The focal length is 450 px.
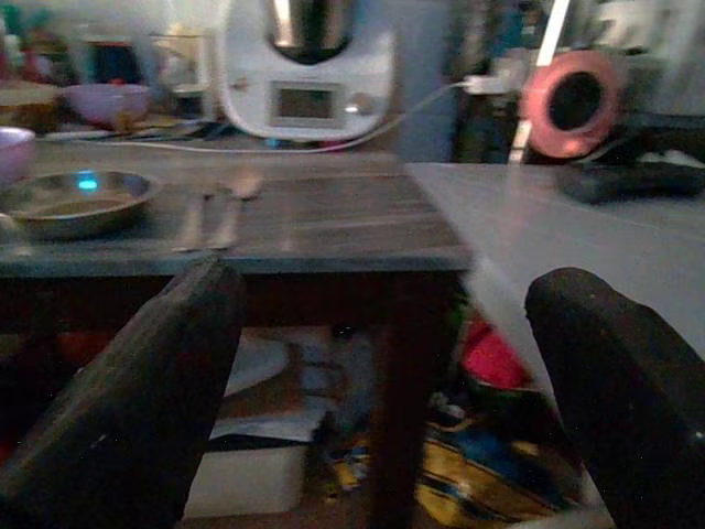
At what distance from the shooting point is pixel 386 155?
75.4 cm

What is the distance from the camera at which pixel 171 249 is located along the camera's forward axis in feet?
1.314

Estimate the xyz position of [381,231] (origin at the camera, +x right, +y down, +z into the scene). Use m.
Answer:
(0.029, -0.026, 0.445)

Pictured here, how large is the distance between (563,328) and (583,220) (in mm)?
479

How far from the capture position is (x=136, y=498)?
0.200 feet

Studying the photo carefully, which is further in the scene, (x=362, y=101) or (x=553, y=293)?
(x=362, y=101)

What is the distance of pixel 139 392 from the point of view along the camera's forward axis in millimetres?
61

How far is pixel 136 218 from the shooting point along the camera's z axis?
1.460 feet

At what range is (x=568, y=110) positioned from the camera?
0.698 meters

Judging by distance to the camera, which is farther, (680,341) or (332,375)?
(332,375)

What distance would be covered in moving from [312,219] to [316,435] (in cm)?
55.8

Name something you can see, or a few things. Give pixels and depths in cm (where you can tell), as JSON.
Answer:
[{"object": "pink ring", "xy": [574, 98]}, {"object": "cutlery", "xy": [228, 226], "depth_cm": 44.7}, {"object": "white kitchen machine", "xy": [310, 77], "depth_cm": 76.4}]

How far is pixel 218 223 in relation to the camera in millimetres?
455

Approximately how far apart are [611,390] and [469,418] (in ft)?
2.990

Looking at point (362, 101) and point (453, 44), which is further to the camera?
point (453, 44)

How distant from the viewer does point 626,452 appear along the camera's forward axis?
7.0cm

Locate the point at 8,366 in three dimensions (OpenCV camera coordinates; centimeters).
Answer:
(-62.5, 19.6, 80.6)

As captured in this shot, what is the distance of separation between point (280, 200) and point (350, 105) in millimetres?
317
